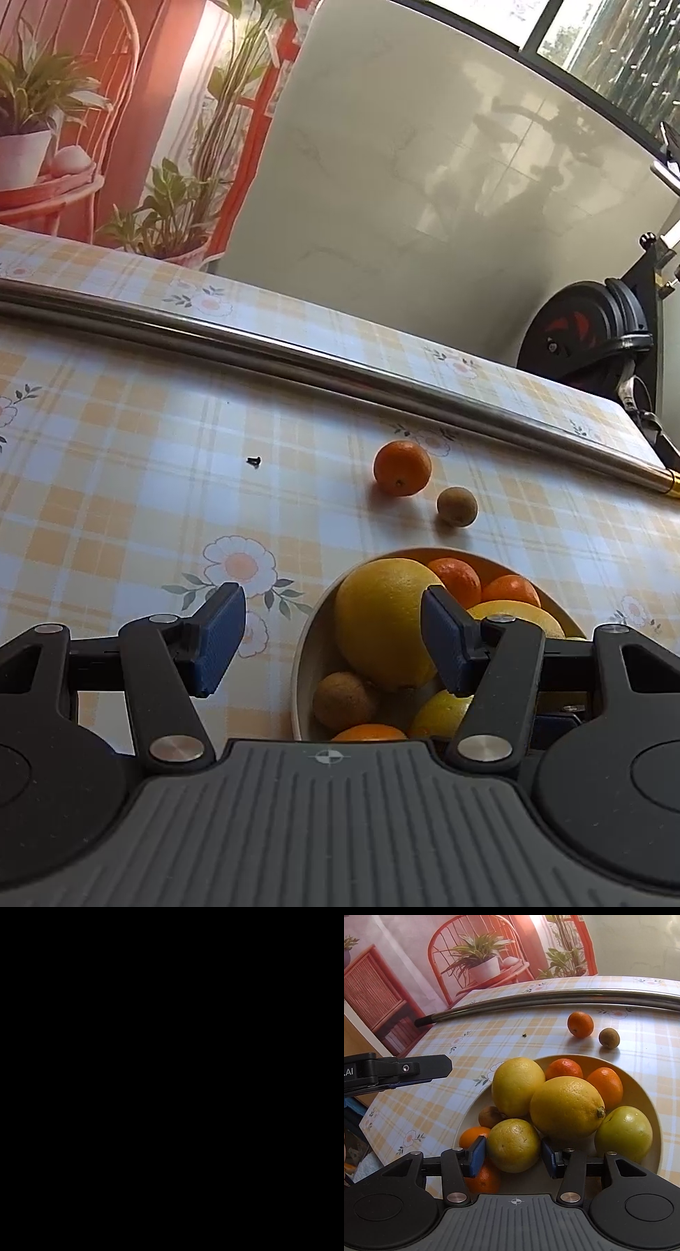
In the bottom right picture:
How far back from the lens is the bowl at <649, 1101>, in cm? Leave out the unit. 13.3
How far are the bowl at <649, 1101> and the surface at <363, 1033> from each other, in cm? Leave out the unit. 128.5
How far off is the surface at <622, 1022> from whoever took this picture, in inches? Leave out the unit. 9.7
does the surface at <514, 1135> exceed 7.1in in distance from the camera no
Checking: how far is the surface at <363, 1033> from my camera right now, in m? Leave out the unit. 0.872
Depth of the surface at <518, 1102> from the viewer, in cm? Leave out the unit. 17.4
